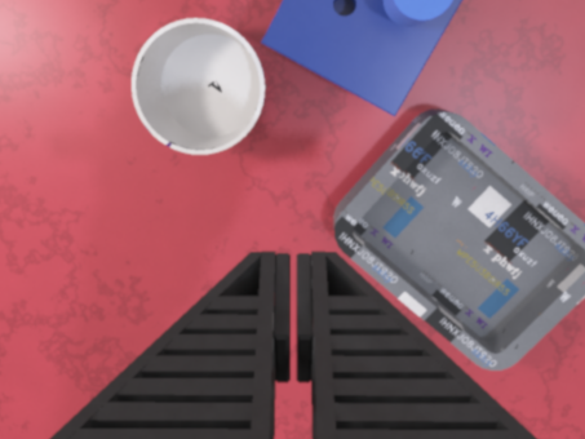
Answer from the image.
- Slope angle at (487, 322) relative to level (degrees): 0
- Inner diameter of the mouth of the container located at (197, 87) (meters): 0.052
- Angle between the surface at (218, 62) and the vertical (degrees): 90
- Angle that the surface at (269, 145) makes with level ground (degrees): 0
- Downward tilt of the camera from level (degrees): 76
